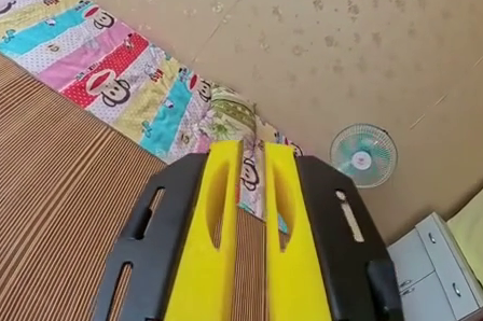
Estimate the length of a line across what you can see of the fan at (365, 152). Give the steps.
True span ≈ 40.9 cm
Edge pixels: (341, 132), (391, 175)
Span in pixels = √((391 − 341)² + (175 − 132)²) = 66 px
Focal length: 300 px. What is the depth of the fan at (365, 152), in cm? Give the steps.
Depth = focal length × true span / span in pixels = 300 × 40.9 / 66 = 185.9 cm
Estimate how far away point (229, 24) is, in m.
1.740
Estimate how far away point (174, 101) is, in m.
1.518
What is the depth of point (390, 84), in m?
1.911
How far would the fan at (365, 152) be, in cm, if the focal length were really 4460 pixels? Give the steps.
Depth = focal length × true span / span in pixels = 4460 × 40.9 / 66 = 2763.8 cm
